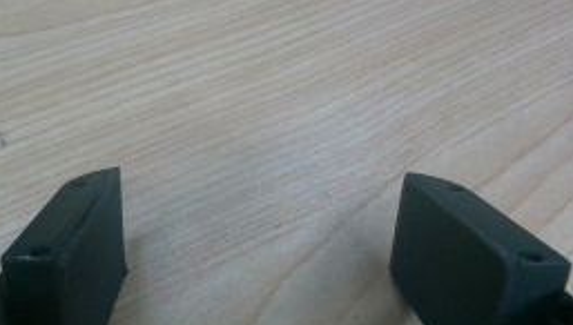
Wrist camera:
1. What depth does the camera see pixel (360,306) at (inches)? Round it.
4 inches
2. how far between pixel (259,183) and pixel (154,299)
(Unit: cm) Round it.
4 centimetres
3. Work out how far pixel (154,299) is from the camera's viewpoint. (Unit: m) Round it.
0.10 metres
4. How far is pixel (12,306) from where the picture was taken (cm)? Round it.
6 centimetres
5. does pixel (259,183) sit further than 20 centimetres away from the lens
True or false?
False
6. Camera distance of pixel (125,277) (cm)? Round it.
10 centimetres
